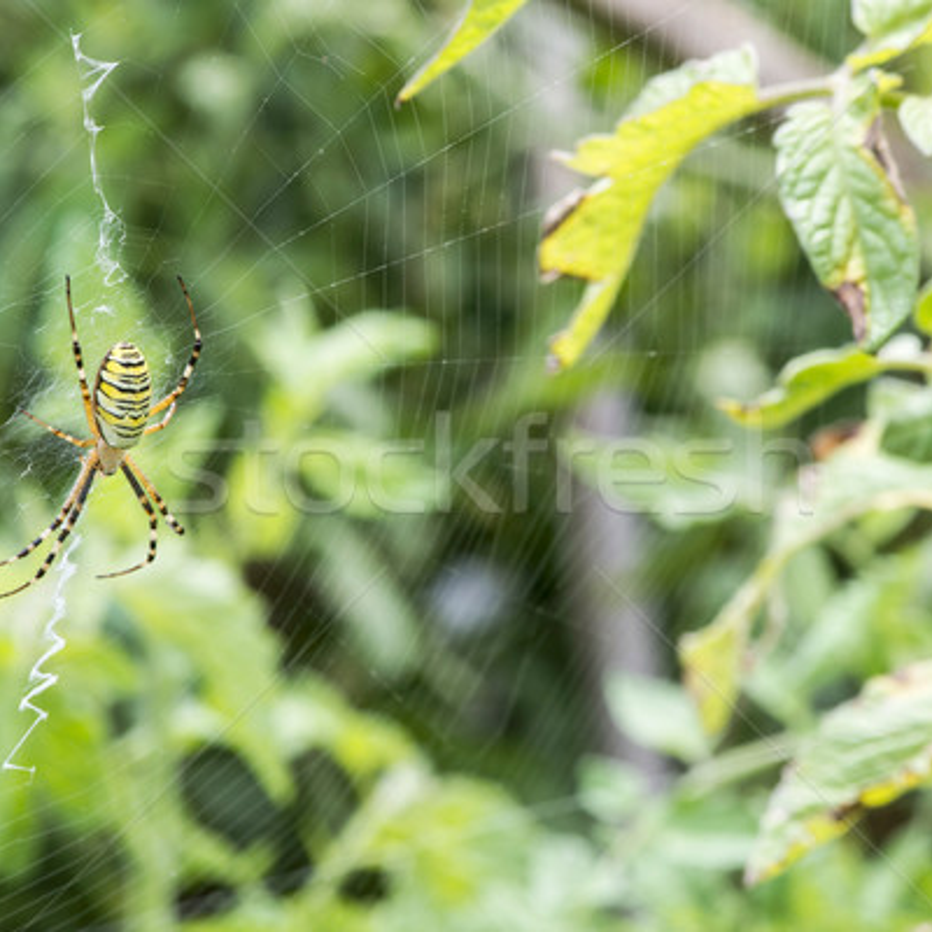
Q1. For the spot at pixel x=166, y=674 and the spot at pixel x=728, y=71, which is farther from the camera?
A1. The spot at pixel x=166, y=674

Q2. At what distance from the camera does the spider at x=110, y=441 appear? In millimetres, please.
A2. 252 millimetres

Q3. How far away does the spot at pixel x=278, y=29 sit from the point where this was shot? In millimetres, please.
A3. 323 millimetres

